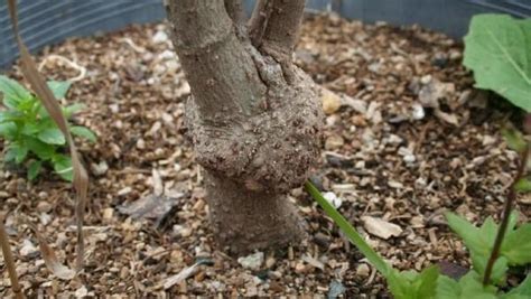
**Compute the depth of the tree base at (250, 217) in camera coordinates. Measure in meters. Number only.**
0.558

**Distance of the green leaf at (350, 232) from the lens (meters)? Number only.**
0.520

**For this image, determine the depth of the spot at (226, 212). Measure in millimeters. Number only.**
558

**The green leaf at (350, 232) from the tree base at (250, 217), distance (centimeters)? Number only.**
6.2

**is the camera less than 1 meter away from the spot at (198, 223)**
yes

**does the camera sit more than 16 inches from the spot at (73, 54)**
yes

